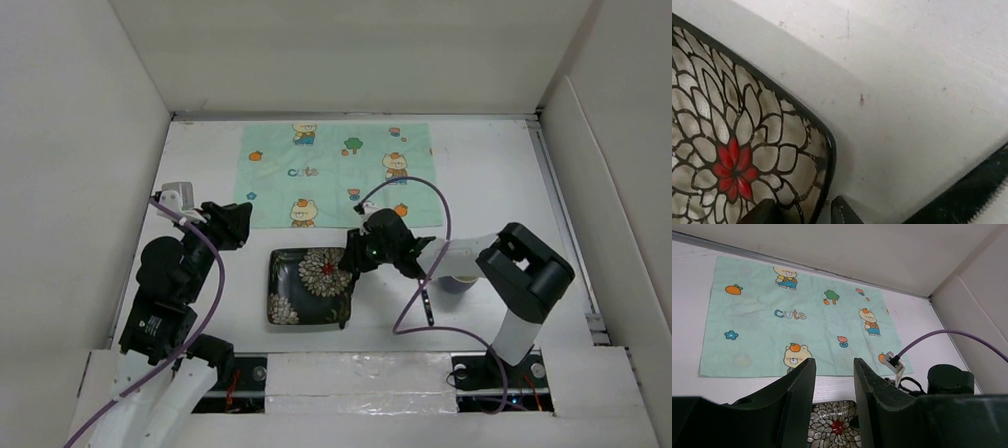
**Is the knife near x=970, y=197 left or right of the robot hand? Reply in plain English.**
To line up with the knife near x=970, y=197, the gripper must shift right.

